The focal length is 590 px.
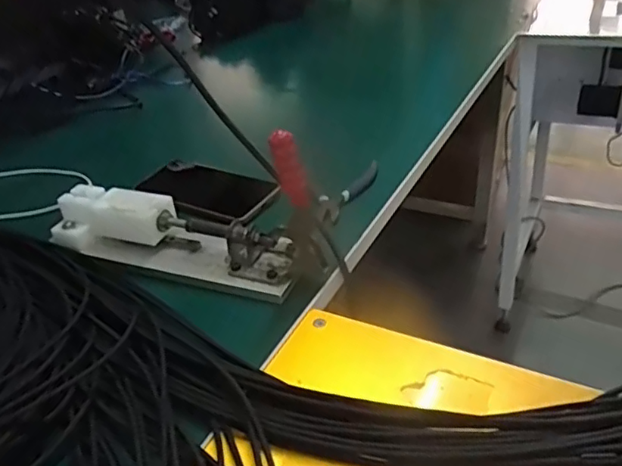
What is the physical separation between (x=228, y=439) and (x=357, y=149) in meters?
1.26

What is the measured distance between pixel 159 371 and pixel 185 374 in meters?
0.02

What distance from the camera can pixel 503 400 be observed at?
392 mm

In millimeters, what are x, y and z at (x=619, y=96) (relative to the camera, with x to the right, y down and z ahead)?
(609, -270, 1170)

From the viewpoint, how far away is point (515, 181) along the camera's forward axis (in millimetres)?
1286

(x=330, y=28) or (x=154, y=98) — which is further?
(x=330, y=28)

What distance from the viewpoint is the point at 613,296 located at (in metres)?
1.58

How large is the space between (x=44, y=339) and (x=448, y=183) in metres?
1.46

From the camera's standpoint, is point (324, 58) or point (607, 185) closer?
point (324, 58)

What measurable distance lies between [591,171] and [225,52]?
1.54m

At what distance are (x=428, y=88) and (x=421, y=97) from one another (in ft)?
0.10

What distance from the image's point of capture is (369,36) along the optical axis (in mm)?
1492

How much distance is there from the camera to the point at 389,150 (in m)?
1.60

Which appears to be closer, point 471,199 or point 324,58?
point 324,58

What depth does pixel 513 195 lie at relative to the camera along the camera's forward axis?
129.7cm

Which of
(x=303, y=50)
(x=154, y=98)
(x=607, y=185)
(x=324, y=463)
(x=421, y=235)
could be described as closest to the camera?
(x=324, y=463)

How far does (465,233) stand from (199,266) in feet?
4.49

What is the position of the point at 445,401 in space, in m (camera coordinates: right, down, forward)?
(0.090, 0.113, 0.398)

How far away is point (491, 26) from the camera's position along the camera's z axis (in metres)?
1.55

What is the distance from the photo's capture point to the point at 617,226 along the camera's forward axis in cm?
162.7

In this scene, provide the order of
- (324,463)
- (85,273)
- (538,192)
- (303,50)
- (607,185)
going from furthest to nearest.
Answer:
1. (607,185)
2. (538,192)
3. (303,50)
4. (85,273)
5. (324,463)

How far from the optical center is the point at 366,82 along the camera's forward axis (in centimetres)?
153.3

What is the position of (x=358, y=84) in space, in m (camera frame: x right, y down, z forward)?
(0.122, -0.383, 1.525)
